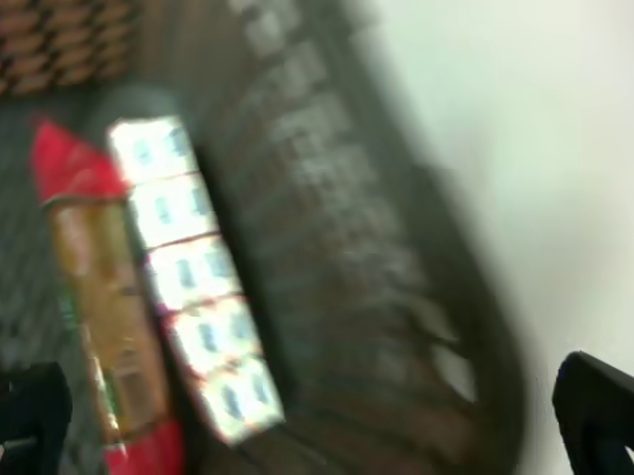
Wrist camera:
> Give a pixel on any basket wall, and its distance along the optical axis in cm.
x=340, y=198, 32.1cm
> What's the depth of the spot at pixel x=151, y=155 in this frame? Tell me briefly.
The depth of the spot at pixel x=151, y=155 is 36.2cm.
